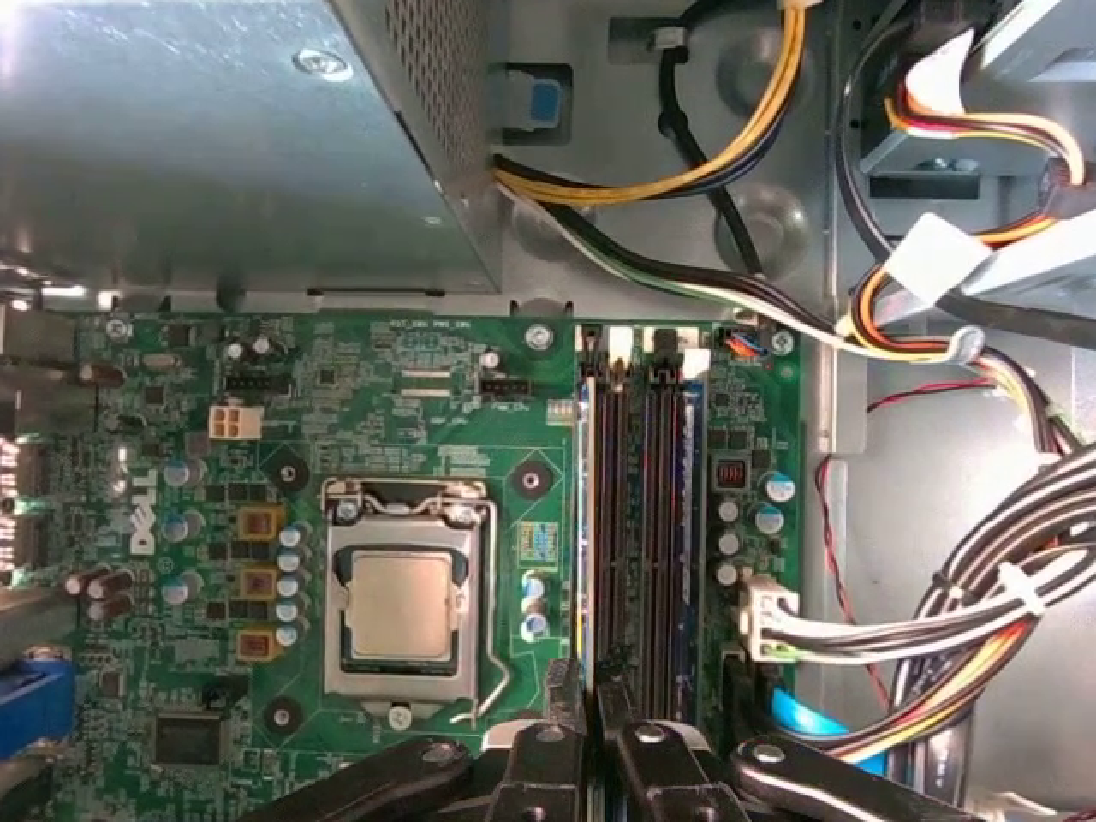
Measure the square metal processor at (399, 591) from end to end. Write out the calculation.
Actual size ≈ 3.1 cm
Edge pixels: (399, 553), (399, 660)
Size in the image = 660 - 553 = 107 px
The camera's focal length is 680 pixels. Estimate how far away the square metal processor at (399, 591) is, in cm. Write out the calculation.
Depth = focal length × actual size / size in the image = 680 × 3.1 / 107 = 19.7 cm
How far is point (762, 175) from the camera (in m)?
0.216
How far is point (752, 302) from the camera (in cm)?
19.7
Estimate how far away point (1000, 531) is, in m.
0.153
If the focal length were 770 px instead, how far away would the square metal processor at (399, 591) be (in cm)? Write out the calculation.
Depth = focal length × actual size / size in the image = 770 × 3.1 / 107 = 22.3 cm
